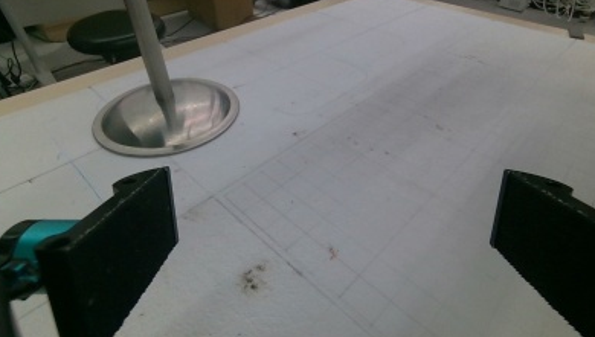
Is point [55, 156] nearer to the point the photo was taken from than point [20, 209]? Yes or no? -> No
Is point [267, 70] nearer to the point the photo was taken from than point [89, 122]? Yes or no? -> No
Is point [289, 0] nearer to the point the photo was taken from than point [281, 203]? Yes or no? -> No
At what distance from the camera does point [128, 171] appear? -> 0.282 metres
Let me check the distance from point [289, 0] to point [20, 209]. -> 2.519 metres
